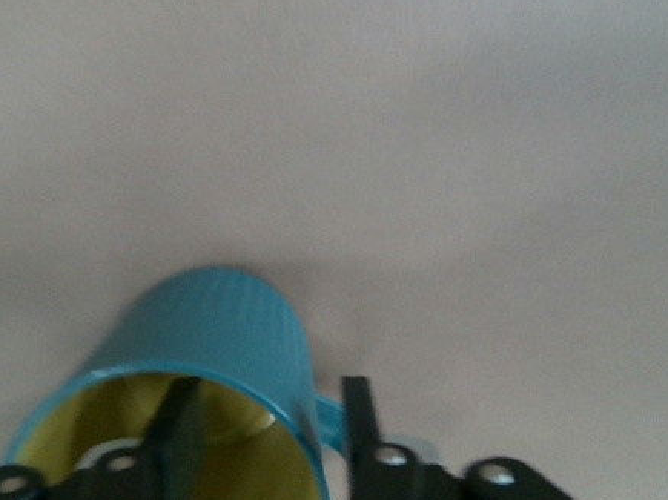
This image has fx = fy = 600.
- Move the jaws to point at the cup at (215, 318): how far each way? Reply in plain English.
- Depth aside, aligning with the cup at (215, 318) needs a move of 1.7 centimeters to the left and 2.0 centimeters up.
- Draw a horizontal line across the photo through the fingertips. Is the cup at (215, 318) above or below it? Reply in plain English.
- In the photo, the cup at (215, 318) is above the fingertips.
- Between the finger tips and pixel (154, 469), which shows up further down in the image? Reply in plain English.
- Pixel (154, 469) is further down in the image.
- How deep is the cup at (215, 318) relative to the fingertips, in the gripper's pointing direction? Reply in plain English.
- The approach depth from the fingertips to the cup at (215, 318) is about 1.6 centimeters.
